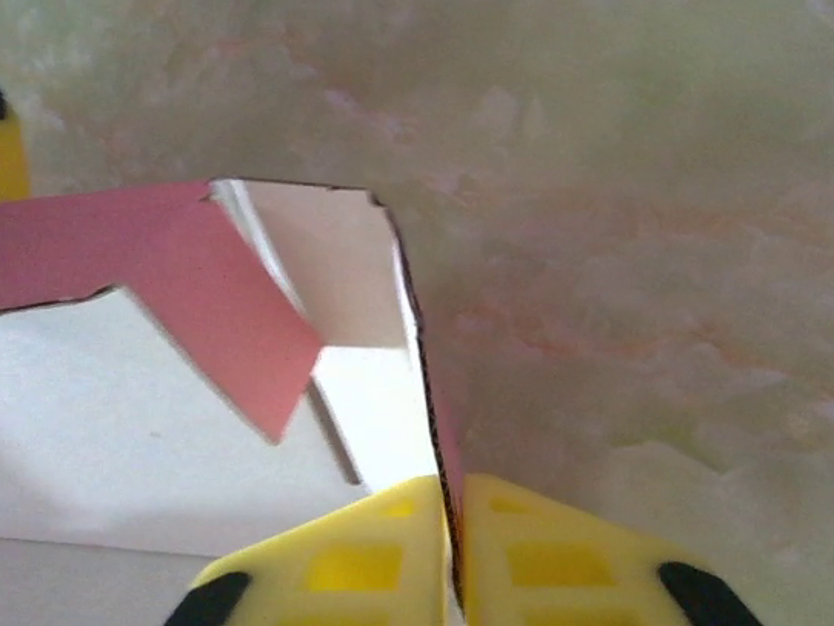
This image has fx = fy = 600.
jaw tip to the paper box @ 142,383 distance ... 8.3cm.
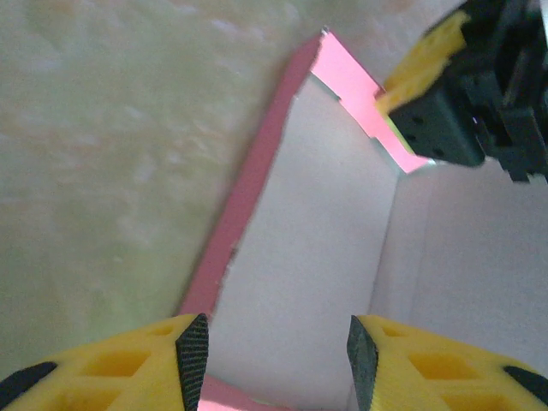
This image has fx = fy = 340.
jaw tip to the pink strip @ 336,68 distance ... 17.3cm.
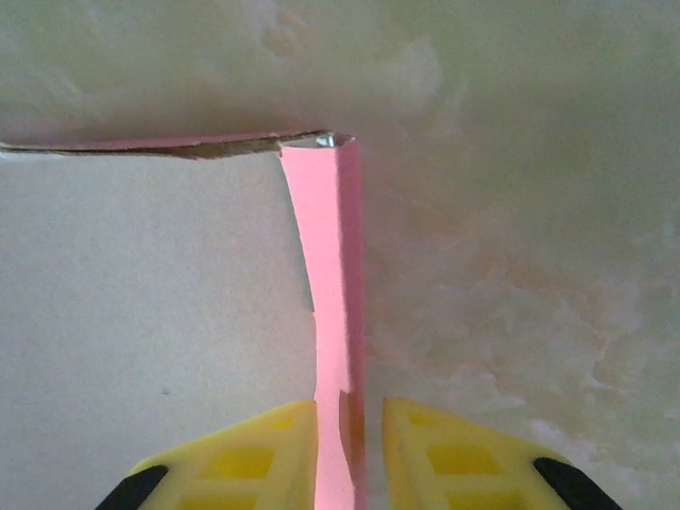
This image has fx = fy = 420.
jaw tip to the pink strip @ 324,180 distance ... 5.3cm.
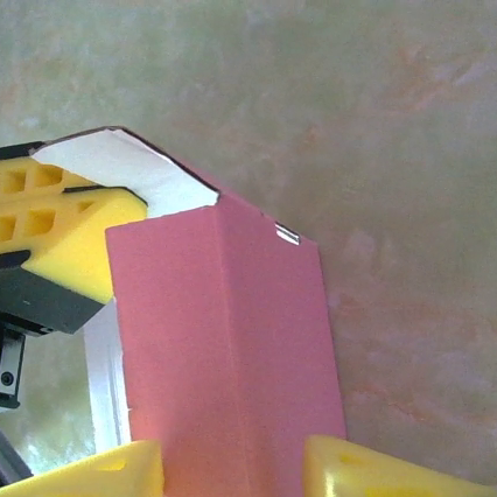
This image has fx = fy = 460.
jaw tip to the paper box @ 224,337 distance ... 2.6cm.
